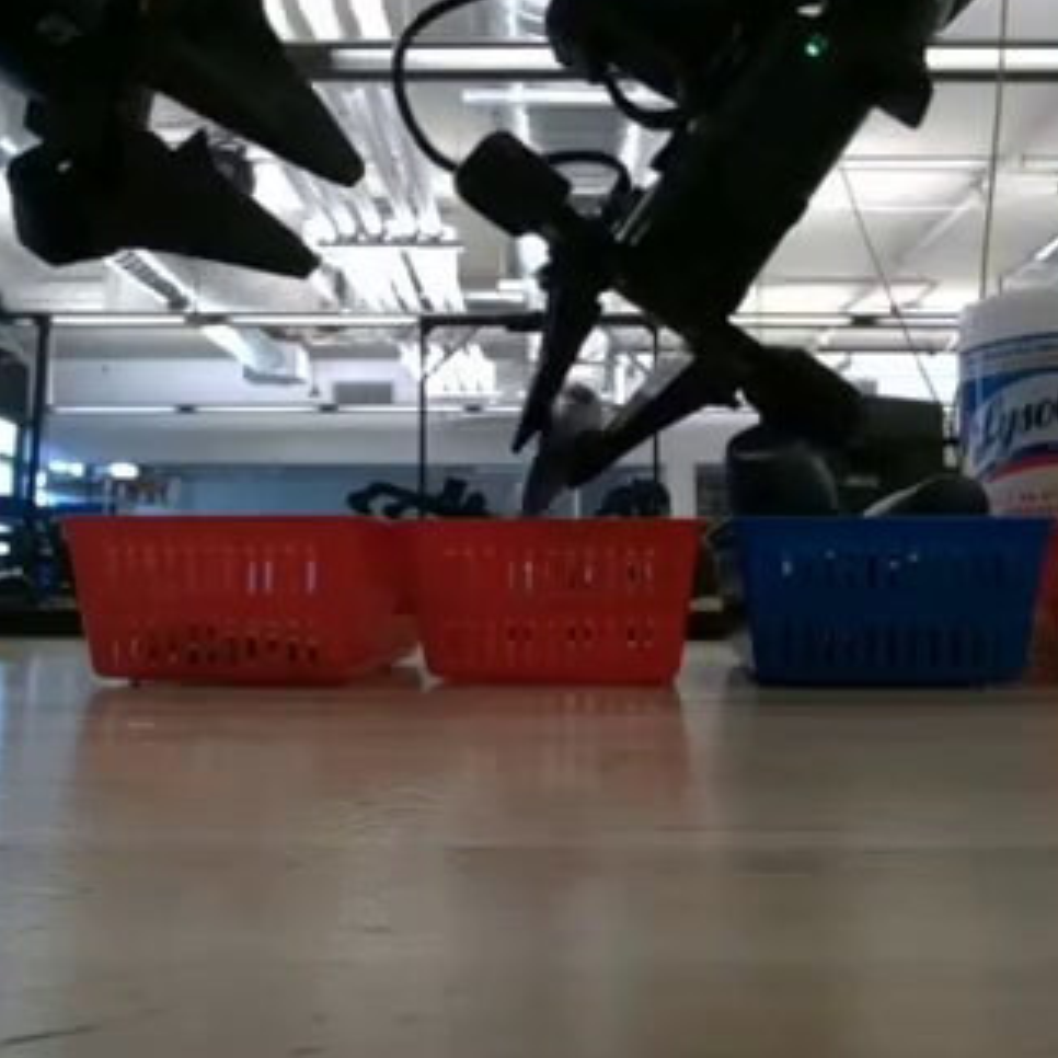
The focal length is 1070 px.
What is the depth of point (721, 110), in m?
0.42
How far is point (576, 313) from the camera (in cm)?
42.0
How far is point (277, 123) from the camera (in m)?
0.35
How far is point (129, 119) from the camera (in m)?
0.39
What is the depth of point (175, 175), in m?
0.41
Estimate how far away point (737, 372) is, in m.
0.45
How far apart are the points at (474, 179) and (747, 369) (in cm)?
13.6
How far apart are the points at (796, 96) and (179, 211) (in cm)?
23.7
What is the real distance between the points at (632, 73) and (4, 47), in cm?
23.7
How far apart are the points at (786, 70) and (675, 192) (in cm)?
6.2
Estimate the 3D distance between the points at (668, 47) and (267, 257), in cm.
17.9
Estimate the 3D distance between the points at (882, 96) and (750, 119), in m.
0.06
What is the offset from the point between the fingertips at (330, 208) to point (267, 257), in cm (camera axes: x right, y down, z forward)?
-2.7, 1.4, 1.8
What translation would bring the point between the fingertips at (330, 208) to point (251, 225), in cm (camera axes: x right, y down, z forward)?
-3.3, 0.2, 1.8
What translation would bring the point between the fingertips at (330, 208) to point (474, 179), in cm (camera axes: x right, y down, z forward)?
5.1, -1.6, 1.9
